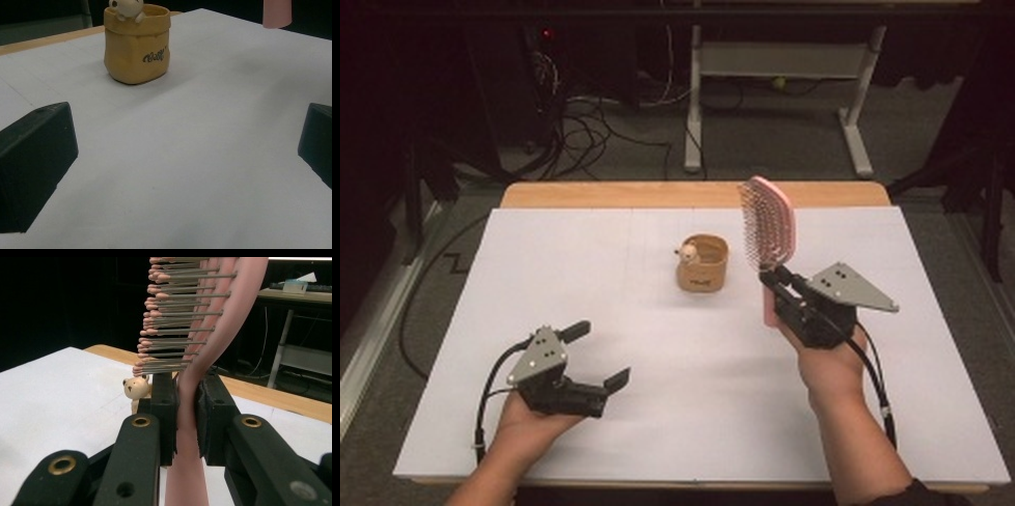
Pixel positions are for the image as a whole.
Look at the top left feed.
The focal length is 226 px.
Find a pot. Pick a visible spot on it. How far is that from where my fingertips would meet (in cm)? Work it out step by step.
Where the fingertips would meet: pixel (186, 114), depth ≈ 10.8 cm
Pot: pixel (136, 44), depth ≈ 24.9 cm
Ahead = object depth − fingertip depth = 24.9 − 10.8 = 14.1 cm
Right of the fingertips ≈ -4.9 cm
Down from the fingertips ≈ -8.5 cm
Straight-line distance = √(ahead² + right² + down²) = √(14.1² + (-4.9)² + (-8.5)²) = 17.2 cm
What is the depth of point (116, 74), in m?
0.27
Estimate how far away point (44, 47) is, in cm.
35.7
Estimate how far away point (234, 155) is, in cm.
19.5
